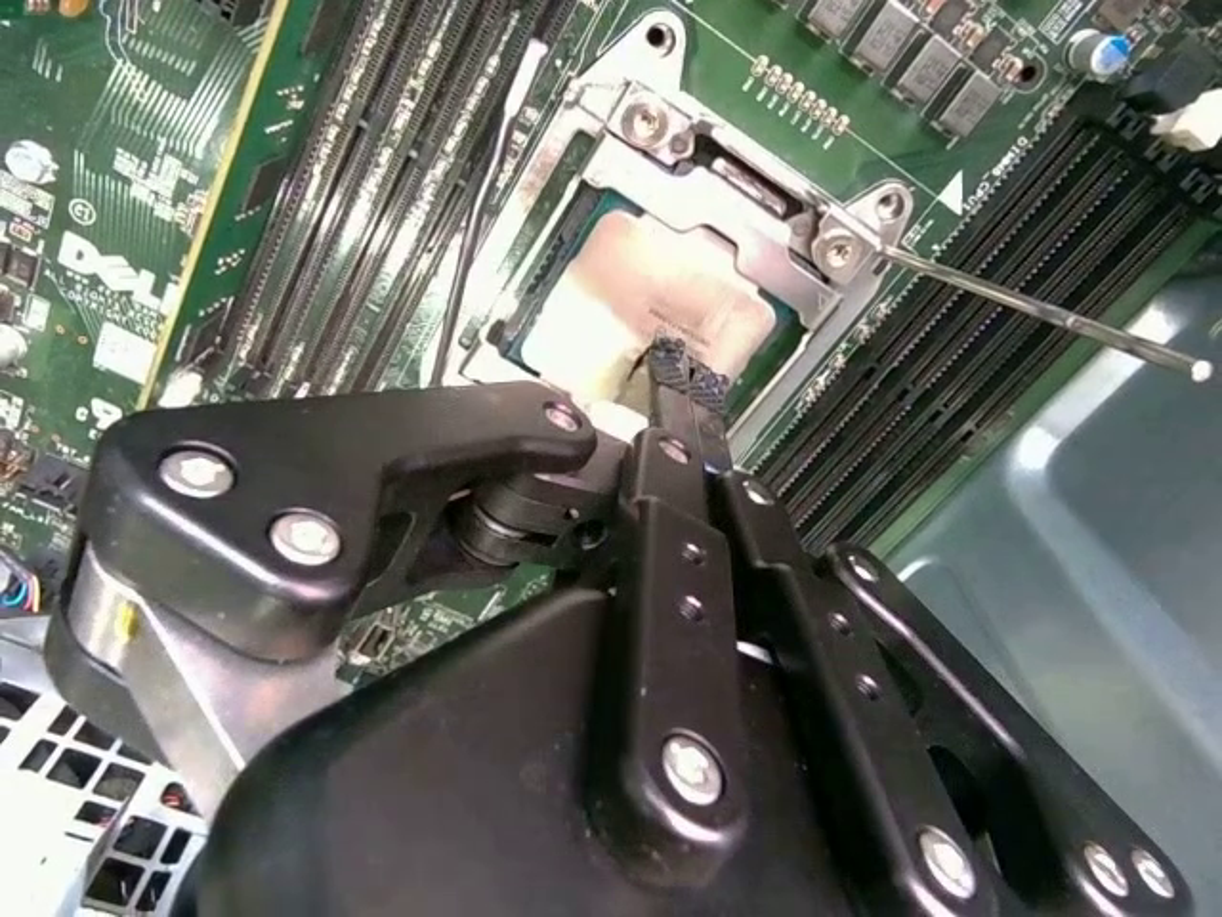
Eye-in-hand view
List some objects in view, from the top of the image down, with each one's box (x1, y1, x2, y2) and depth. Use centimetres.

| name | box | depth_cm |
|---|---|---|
| green motherboard | [0, 0, 1216, 671] | 15.1 |
| black memory slot | [223, 0, 416, 363] | 15.8 |
| black memory slot | [296, 0, 508, 386] | 13.5 |
| blue capacitor | [1065, 29, 1132, 82] | 13.1 |
| metal lever rod | [430, 38, 548, 388] | 13.6 |
| black memory slot | [762, 128, 1094, 495] | 16.0 |
| black memory slot | [787, 155, 1121, 522] | 16.4 |
| metal lever rod | [880, 245, 1214, 382] | 9.5 |
| white plastic connector | [158, 369, 204, 409] | 15.2 |
| white perforated metal panel | [0, 621, 206, 917] | 21.8 |

